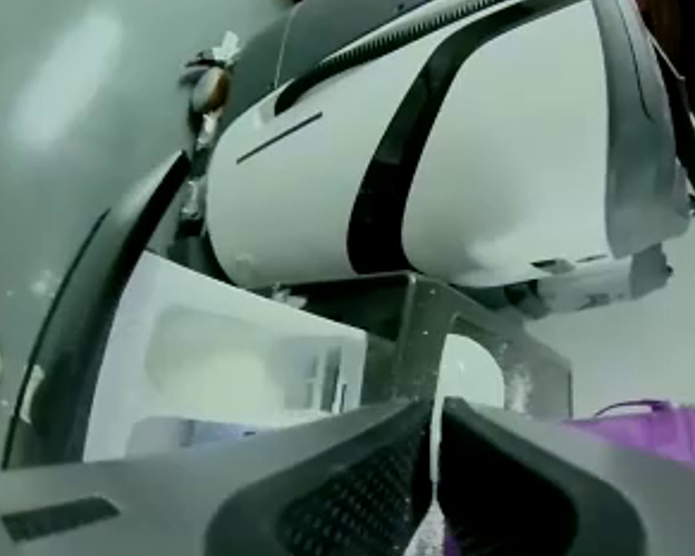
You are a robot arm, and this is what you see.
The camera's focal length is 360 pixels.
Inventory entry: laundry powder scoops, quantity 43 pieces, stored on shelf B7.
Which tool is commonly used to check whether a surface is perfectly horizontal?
A spirit level

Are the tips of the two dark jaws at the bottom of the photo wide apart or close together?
Close together

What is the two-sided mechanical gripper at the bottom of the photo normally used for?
It is normally used for grasping and holding objects.

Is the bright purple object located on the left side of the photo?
No, the bright purple object is on the right side.

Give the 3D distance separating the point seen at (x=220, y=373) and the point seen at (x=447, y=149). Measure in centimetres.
36.0 centimetres

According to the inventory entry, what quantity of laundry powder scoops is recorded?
The recorded quantity is 43 pieces.

